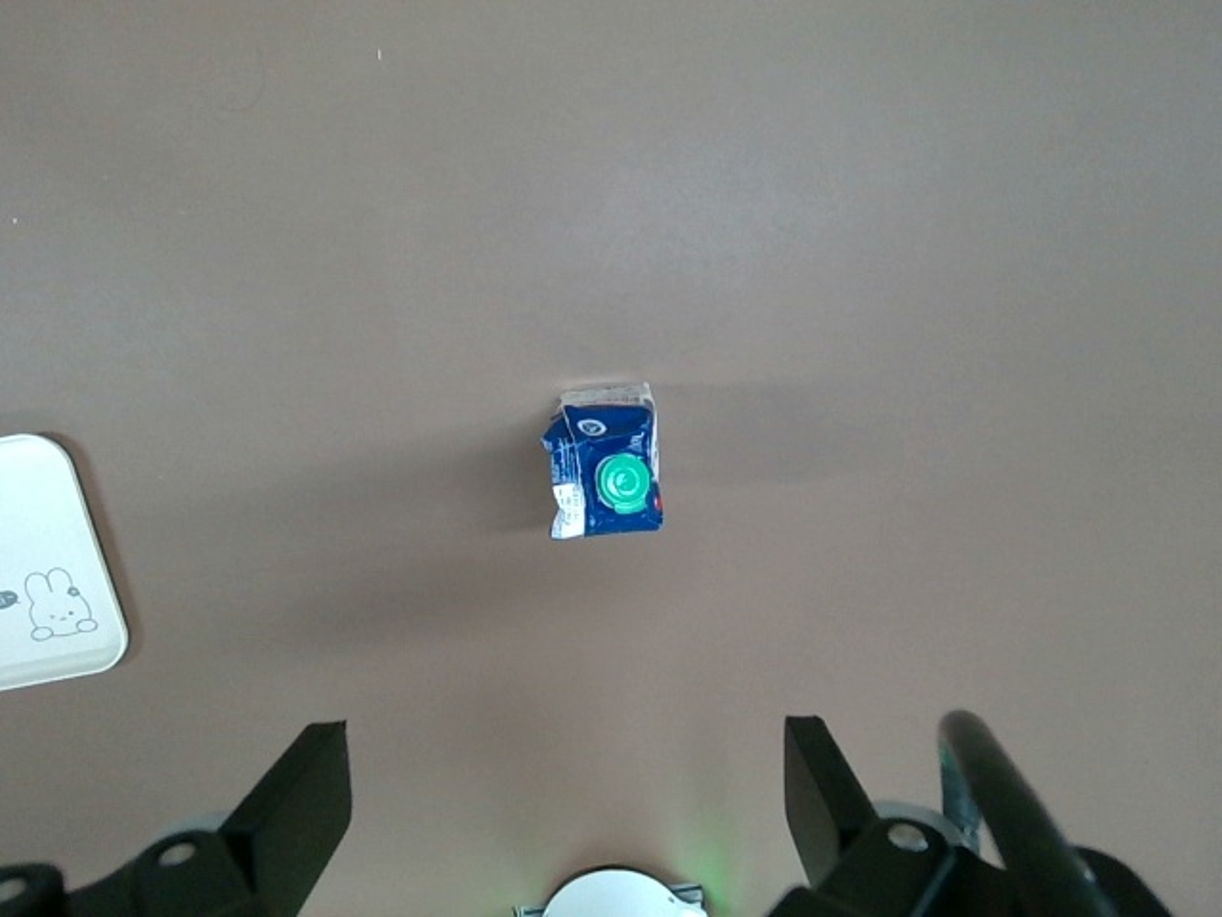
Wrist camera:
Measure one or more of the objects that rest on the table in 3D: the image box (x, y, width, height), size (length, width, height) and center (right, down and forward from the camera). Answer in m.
- blue milk carton: [542, 384, 121, 155]; [0.076, 0.069, 0.208]; [-0.004, -0.010, 0.537] m

